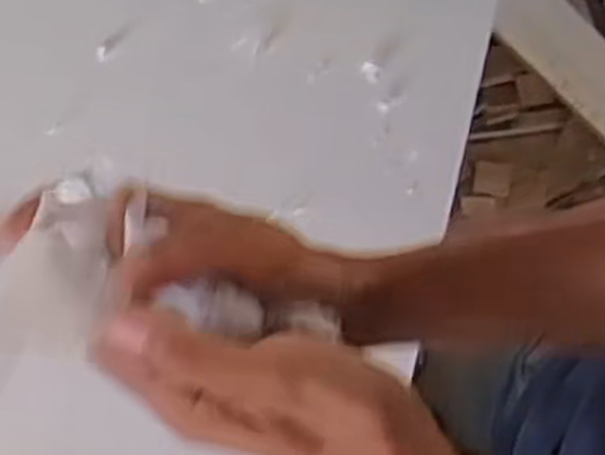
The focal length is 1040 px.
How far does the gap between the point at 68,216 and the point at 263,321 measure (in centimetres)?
9.8

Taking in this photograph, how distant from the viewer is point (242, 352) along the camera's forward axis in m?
0.39

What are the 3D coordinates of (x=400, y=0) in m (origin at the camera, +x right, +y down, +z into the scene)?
(0.067, -0.157, 0.724)

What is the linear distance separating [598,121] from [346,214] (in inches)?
32.31

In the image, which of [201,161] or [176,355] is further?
[201,161]

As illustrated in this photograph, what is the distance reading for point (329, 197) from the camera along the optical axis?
70.3 cm

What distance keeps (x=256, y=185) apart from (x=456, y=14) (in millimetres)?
180

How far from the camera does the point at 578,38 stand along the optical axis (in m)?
1.40

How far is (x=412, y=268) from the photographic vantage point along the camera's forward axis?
0.47 m

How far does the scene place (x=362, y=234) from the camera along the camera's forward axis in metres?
0.69

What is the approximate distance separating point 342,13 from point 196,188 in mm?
159

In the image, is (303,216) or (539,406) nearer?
(539,406)

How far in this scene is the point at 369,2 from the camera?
0.73 m

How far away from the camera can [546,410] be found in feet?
2.05

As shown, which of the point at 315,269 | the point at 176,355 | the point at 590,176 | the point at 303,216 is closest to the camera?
the point at 176,355

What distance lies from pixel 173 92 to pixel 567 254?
1.135 feet

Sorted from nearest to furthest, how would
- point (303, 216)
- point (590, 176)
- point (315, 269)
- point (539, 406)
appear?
point (315, 269)
point (539, 406)
point (303, 216)
point (590, 176)

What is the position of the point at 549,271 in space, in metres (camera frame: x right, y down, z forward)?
(0.111, 0.020, 0.472)

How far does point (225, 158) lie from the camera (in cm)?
71.2

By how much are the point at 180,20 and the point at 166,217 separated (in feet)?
1.08

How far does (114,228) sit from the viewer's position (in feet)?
1.40

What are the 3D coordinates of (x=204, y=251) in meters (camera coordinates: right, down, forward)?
(-0.041, 0.010, 0.429)
